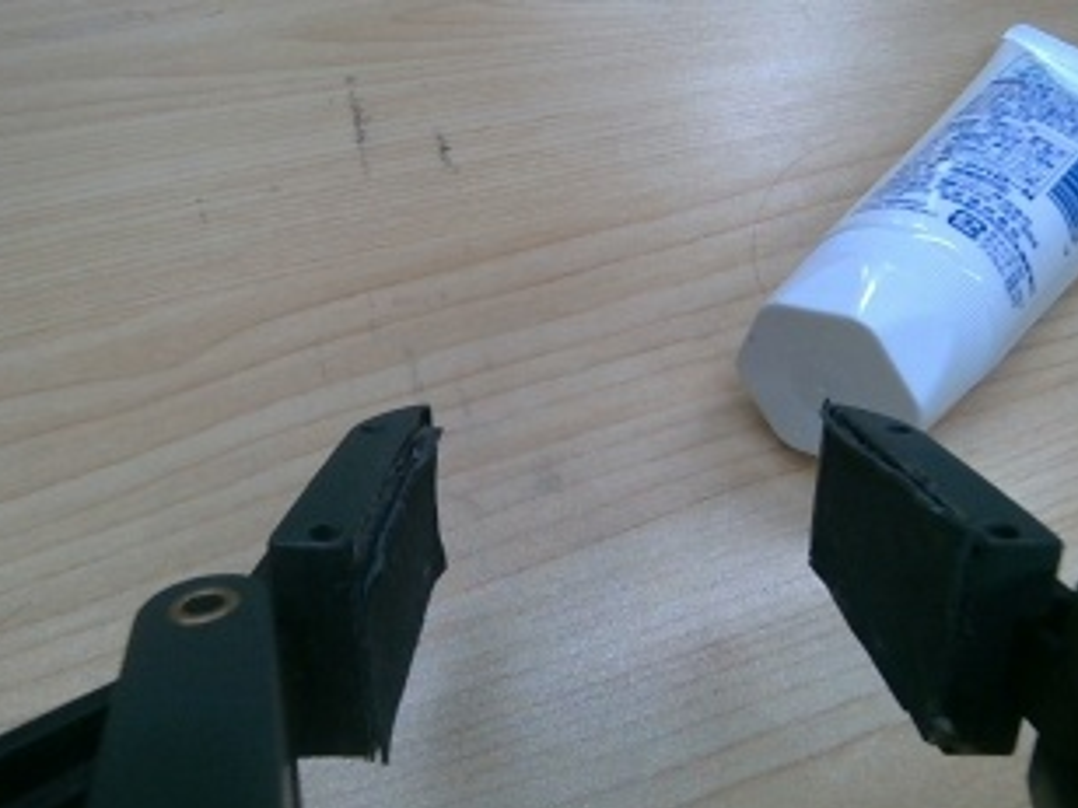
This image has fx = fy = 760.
Q: In a swap of the white cap at [876, 337] and the white toothpaste tube, is the white toothpaste tube's trip across the image toward the right or left?
[A] right [B] left
A: [B]
Q: If a hand at the photo's centre retreats from the white cap at [876, 337], does it go left or right?
[A] left [B] right
A: [A]
Q: If the white toothpaste tube were nudged away from the picture's centre line, which way would it travel, right or left?
[A] right [B] left
A: [A]
